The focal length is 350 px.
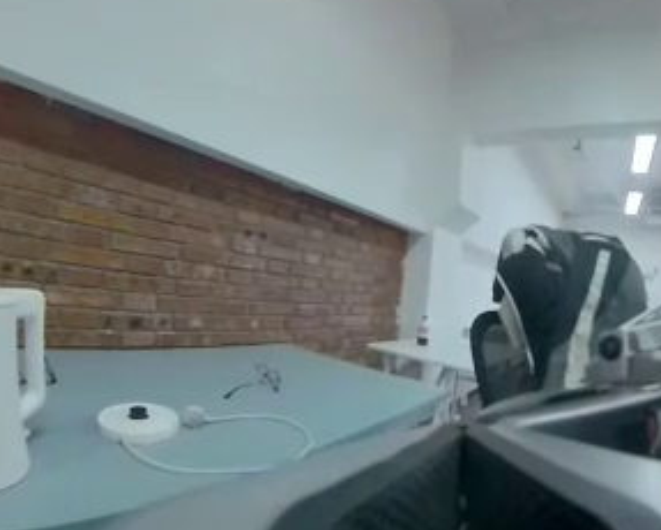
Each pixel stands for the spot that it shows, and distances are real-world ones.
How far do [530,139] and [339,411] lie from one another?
202.3 cm

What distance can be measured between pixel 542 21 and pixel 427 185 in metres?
1.445

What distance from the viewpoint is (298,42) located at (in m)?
1.309

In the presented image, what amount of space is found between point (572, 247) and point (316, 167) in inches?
41.45

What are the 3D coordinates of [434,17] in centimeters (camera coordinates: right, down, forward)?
(61.7, -173.7, 202.4)

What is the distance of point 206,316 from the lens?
1.272 m

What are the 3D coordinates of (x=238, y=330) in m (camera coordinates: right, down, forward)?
(-0.356, 0.248, 1.364)

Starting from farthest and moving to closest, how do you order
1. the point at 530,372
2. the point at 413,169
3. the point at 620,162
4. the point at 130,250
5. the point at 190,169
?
1. the point at 620,162
2. the point at 413,169
3. the point at 190,169
4. the point at 130,250
5. the point at 530,372

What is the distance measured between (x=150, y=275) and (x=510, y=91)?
218.7cm

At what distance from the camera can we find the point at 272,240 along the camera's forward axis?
1465 mm

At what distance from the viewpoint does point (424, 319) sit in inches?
70.02

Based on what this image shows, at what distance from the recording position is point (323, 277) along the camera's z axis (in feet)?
5.493

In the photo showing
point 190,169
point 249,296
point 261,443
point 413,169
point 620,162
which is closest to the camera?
point 261,443

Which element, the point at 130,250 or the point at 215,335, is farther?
the point at 215,335

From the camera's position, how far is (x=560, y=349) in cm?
63.4

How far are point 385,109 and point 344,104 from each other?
326mm

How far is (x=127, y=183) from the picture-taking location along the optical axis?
1066 mm

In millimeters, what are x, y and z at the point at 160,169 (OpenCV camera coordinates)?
(-566, -302, 1132)

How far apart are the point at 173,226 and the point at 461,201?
5.150ft

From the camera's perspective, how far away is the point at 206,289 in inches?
50.04

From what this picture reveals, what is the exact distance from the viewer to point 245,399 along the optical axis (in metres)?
0.797

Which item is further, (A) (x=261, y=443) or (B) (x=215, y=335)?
(B) (x=215, y=335)

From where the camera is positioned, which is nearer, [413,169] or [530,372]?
[530,372]
